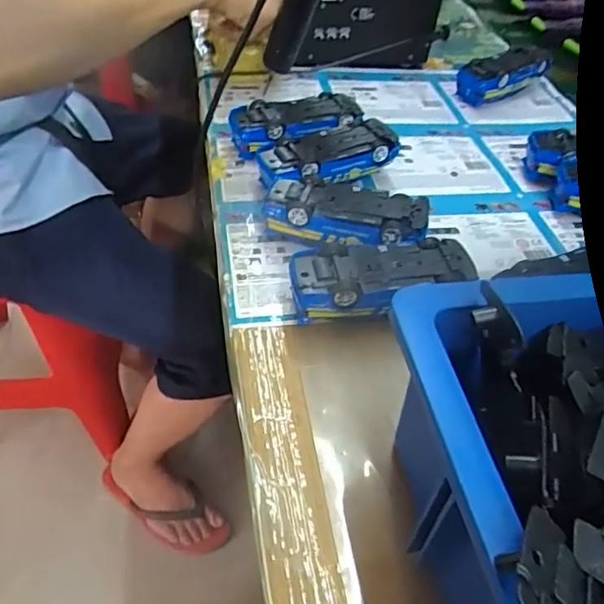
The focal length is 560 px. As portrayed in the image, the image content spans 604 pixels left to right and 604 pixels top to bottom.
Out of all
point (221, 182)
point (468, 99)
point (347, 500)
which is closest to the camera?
point (347, 500)

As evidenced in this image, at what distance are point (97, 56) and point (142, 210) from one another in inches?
24.43

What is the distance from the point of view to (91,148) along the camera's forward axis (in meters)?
0.887

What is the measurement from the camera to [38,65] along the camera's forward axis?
0.473m

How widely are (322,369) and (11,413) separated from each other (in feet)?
3.032

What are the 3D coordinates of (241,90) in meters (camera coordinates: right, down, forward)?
(-0.072, -0.249, 0.657)

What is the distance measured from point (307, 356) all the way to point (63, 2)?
0.376 metres

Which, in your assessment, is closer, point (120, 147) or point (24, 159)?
point (24, 159)

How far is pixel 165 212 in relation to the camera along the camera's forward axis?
1.115 m

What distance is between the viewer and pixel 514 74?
67.1 cm

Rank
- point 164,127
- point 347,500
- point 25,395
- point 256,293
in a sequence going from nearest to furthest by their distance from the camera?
point 347,500
point 256,293
point 25,395
point 164,127

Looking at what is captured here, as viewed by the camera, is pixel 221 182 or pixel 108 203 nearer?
pixel 221 182

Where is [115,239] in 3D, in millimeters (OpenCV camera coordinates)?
(-242, -81, 725)

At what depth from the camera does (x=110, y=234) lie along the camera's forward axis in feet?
2.380

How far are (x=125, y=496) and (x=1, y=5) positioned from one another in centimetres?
83.3

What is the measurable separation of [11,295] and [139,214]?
44.2cm

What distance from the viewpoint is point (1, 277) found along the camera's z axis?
0.696 m

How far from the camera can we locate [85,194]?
74.2cm

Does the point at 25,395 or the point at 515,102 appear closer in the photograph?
the point at 515,102

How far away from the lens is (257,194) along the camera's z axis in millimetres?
518

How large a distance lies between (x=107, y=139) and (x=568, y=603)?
0.929 m

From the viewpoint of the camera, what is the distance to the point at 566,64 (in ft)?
2.825

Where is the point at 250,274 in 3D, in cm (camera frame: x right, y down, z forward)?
(-4.0, -2.1, 43.6)
